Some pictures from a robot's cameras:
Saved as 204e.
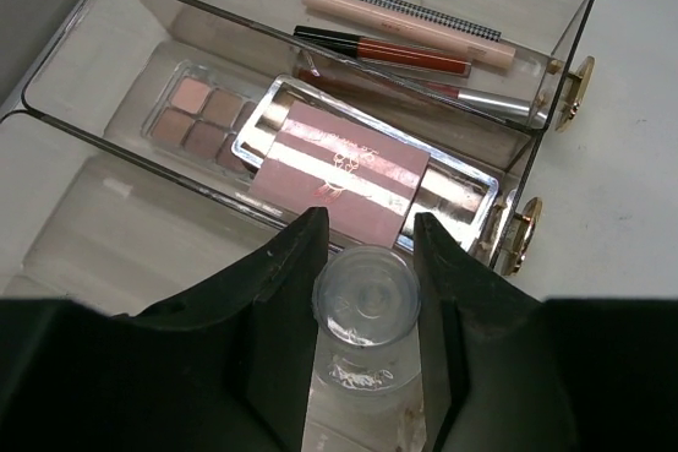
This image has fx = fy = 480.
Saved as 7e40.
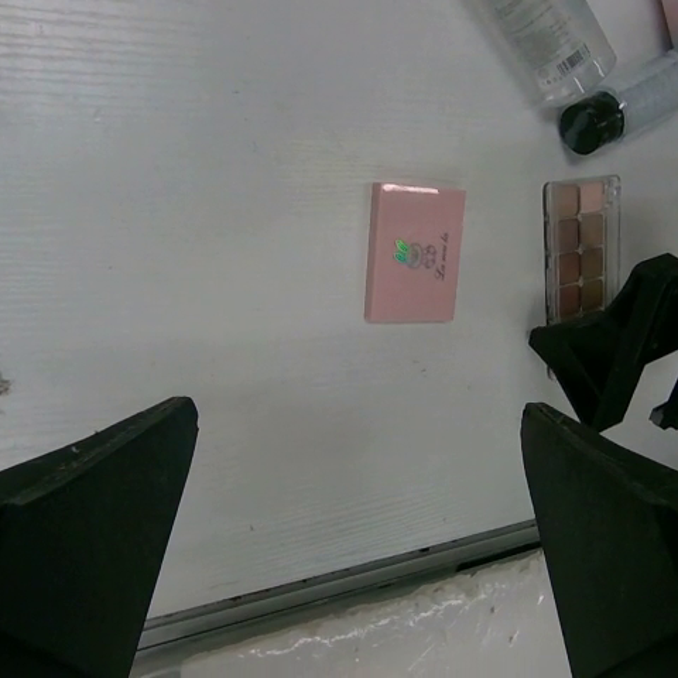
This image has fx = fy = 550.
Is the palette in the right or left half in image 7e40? right
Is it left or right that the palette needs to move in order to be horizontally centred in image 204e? right
